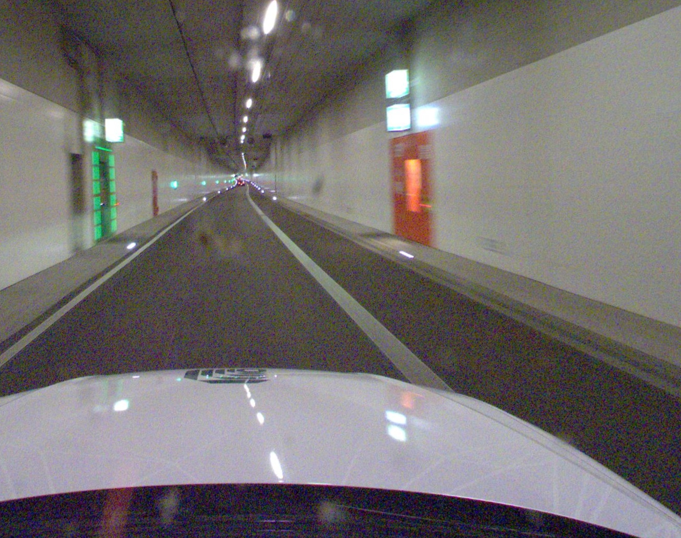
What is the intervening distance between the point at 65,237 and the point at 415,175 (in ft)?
25.9

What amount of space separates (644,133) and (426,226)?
19.7 feet

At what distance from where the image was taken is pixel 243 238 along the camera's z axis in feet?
44.0

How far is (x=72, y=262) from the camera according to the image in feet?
29.0

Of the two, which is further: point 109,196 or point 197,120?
point 197,120

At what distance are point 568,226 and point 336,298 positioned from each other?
3.05m

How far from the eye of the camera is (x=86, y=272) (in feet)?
25.6

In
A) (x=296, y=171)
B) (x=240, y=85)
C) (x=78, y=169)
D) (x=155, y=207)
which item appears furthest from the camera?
(x=296, y=171)

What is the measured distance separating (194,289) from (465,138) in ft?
18.4

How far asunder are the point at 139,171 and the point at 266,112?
32.3 ft

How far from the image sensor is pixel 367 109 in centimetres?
1517

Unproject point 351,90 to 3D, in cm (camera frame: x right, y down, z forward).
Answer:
(35, -597, 1700)

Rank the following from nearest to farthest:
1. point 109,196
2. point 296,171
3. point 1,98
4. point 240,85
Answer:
point 1,98, point 109,196, point 240,85, point 296,171

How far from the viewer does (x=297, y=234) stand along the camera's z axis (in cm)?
1456

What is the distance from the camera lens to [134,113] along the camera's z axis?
52.3 ft

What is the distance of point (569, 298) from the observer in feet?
23.5

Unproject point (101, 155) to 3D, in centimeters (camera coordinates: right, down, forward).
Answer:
(-600, -272, 1154)

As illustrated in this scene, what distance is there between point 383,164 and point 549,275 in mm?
7325

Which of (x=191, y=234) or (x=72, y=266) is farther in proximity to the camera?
(x=191, y=234)

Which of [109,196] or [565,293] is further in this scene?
[109,196]

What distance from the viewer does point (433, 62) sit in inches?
411

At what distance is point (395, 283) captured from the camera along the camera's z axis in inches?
312

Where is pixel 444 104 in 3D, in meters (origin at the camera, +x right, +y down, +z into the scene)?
(1.97, -3.18, 10.21)
